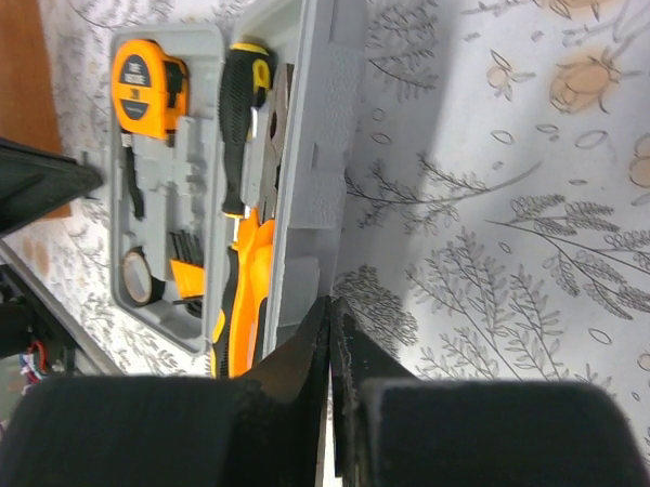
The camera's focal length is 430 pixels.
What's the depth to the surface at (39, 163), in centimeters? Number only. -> 29.1
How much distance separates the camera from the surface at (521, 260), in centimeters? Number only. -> 16.9
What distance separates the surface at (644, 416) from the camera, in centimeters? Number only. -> 14.9
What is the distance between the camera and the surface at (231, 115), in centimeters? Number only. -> 21.2
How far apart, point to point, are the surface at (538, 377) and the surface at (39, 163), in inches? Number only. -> 12.8
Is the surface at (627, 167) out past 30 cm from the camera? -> no
